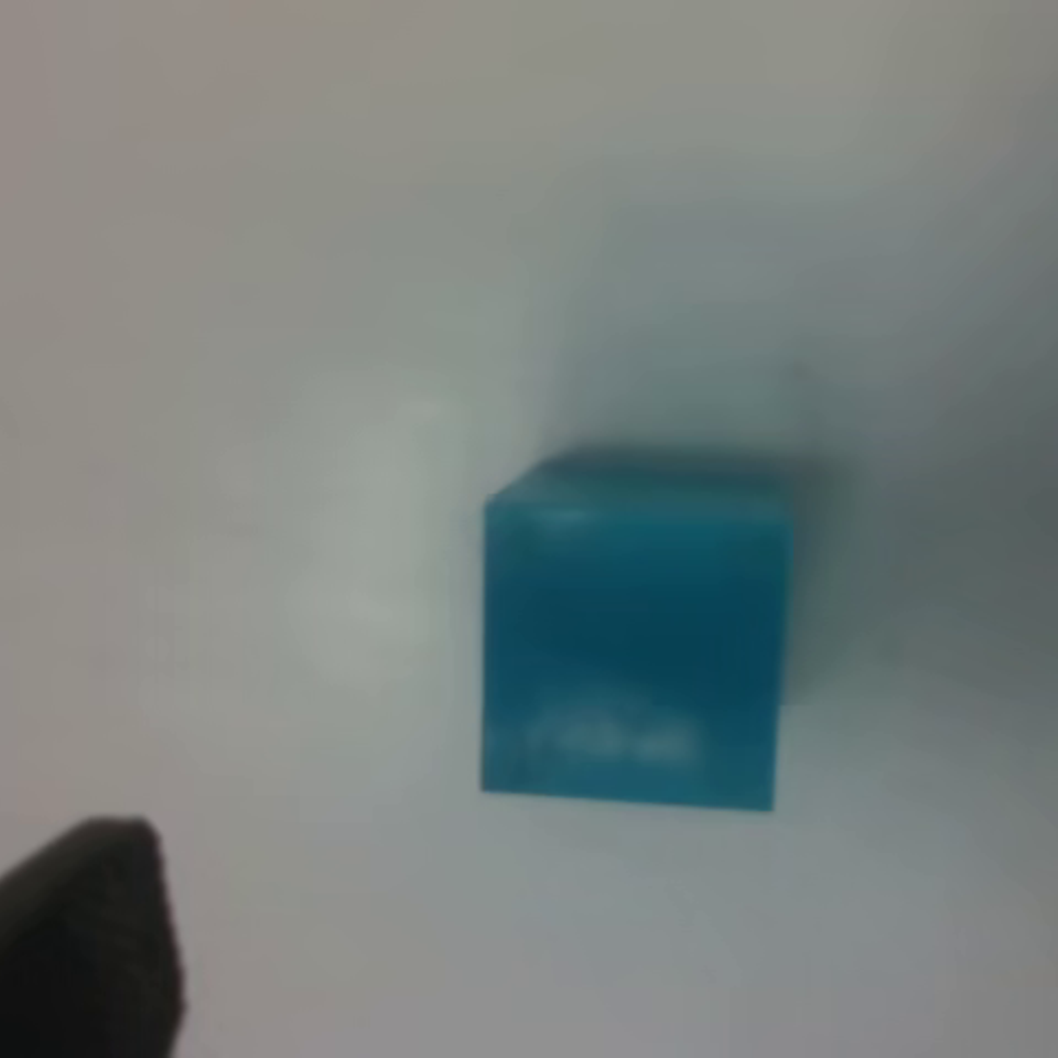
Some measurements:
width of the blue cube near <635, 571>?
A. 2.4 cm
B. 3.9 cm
B
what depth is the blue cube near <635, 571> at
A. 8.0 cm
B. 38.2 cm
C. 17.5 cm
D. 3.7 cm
C
